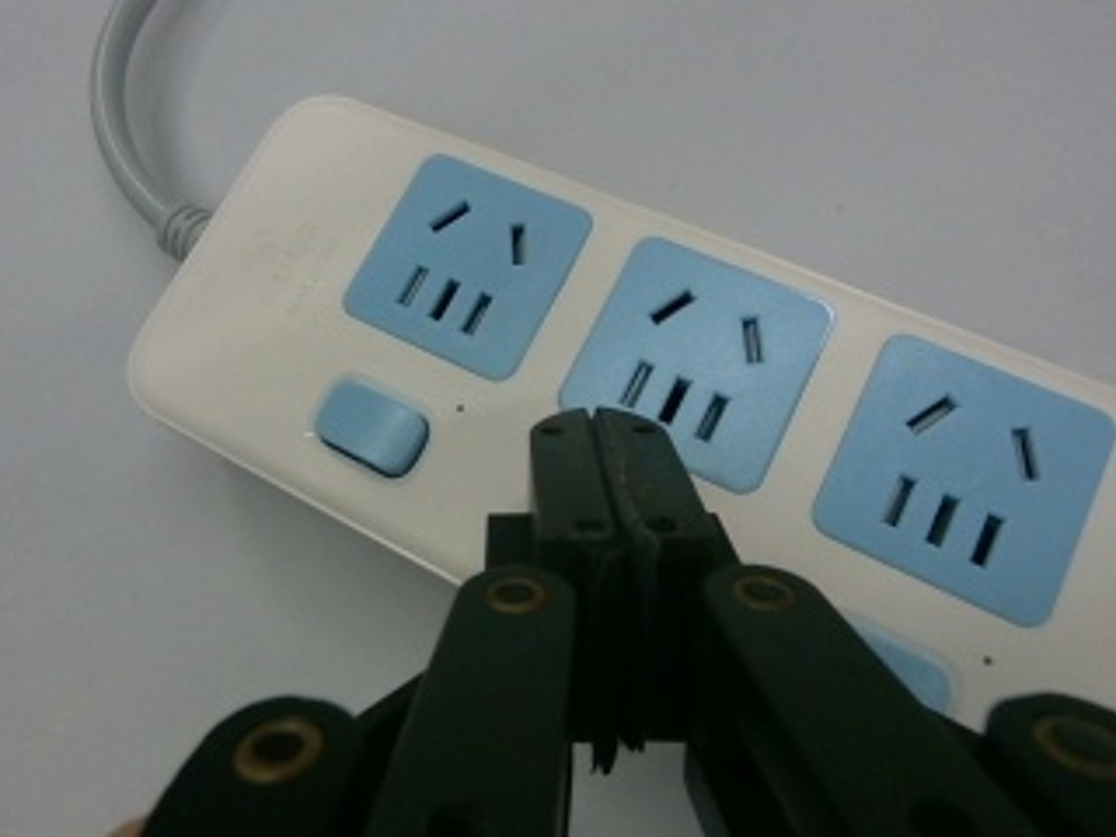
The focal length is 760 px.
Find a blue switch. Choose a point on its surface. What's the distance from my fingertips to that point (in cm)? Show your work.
Where the fingertips would meet: at (594, 469), depth ≈ 11.4 cm
Blue switch: at (367, 427), depth ≈ 12.3 cm
Ahead = object depth − fingertip depth = 12.3 − 11.4 = 0.9 cm
Right of the fingertips ≈ -3.6 cm
Down from the fingertips ≈ -0.6 cm
Distance = √(ahead² + right² + down²) = √(0.9² + (-3.6)² + (-0.6)²) = 3.8 cm
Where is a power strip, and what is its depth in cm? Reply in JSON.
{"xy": [423, 298], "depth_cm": 12.9}
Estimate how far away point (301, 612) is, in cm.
14.7
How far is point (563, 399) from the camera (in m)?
0.121
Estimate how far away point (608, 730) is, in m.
0.079
